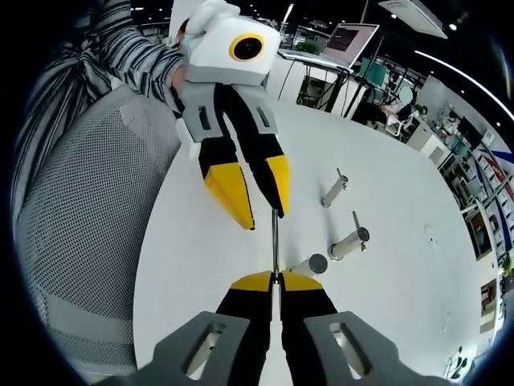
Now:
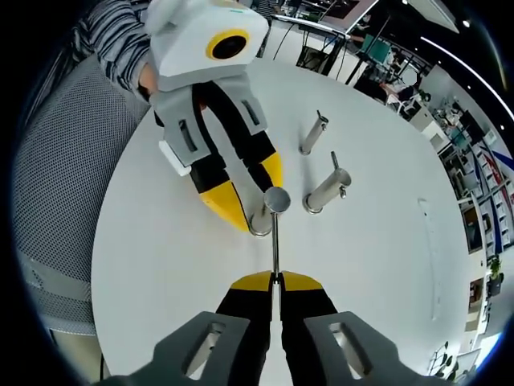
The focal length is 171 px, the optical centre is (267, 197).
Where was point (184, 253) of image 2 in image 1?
hidden
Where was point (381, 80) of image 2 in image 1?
[381, 103]
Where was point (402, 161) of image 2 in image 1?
[408, 193]
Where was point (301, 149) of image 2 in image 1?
[322, 202]
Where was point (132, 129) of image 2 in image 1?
[156, 178]
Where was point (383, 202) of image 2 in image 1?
[392, 239]
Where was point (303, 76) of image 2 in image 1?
[313, 118]
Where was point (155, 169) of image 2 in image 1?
[192, 228]
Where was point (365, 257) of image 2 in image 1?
[379, 290]
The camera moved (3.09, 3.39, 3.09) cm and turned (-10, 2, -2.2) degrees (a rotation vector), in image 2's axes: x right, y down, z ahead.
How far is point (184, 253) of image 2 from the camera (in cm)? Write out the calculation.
In image 1: hidden, so can't triangulate
Estimated depth ≈ 14.2 cm
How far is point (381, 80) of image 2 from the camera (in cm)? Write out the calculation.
In image 1: (381, 103)
Lens distortion: too large to triangulate
Estimated depth ≈ 147.3 cm
